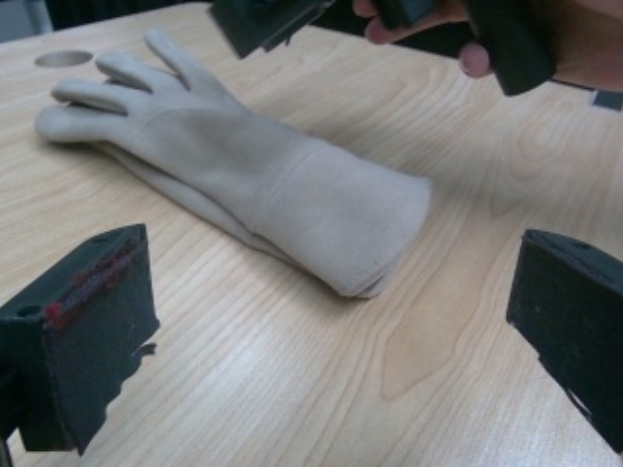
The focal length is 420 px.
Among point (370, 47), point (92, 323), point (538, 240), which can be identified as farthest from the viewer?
point (370, 47)

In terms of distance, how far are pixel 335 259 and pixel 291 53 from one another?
0.314 metres

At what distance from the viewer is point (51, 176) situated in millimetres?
232

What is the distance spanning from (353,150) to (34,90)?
0.256 m

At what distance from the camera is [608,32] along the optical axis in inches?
6.99

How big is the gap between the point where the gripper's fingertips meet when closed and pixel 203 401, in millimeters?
67

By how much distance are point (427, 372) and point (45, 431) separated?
0.404 ft

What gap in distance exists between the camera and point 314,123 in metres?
0.300

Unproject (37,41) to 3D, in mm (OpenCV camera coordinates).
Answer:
(-278, -195, 414)

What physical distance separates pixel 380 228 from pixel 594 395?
10.2 centimetres

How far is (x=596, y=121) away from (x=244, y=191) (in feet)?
0.950

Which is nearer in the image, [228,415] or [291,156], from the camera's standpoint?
[228,415]

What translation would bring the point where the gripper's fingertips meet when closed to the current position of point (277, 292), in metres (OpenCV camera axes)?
(-0.019, 0.017, 0.063)

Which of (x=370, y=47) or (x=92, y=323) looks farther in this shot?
(x=370, y=47)

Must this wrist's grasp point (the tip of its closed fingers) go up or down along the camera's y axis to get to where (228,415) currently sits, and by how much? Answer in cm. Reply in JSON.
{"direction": "down", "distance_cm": 5.1}

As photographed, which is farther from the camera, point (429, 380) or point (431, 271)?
point (431, 271)

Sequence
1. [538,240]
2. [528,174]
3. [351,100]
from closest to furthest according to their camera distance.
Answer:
[538,240] < [528,174] < [351,100]

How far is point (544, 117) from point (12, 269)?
0.360 m

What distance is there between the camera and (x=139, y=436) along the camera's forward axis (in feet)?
0.418

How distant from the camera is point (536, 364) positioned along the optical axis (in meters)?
0.158

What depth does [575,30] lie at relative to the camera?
18.4 centimetres

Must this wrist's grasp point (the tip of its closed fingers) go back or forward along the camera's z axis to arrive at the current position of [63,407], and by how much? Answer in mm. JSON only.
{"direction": "back", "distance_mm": 51}

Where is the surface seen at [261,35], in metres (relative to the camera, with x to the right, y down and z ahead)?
(-0.020, -0.079, 0.167)

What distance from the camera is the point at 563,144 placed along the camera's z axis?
0.297 metres

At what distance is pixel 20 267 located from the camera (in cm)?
17.7

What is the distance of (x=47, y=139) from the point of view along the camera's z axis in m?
0.260

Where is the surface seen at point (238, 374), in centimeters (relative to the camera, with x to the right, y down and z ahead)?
(-2.6, 4.9, 14.6)
